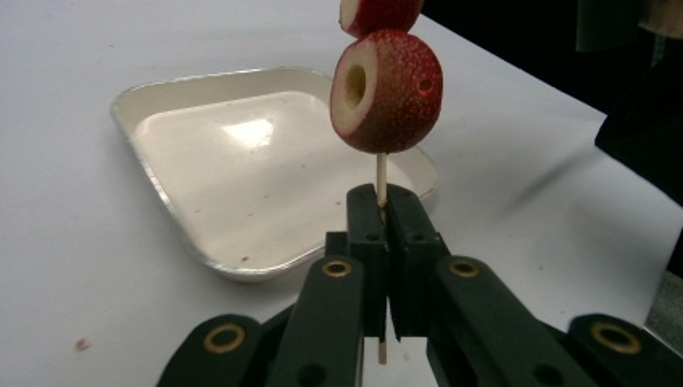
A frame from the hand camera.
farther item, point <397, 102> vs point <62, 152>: Point <62, 152>.
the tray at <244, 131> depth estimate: 22 centimetres.
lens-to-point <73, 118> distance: 20 centimetres.
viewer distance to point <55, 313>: 13 centimetres.
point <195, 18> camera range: 33 centimetres.
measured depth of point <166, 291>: 14 centimetres.
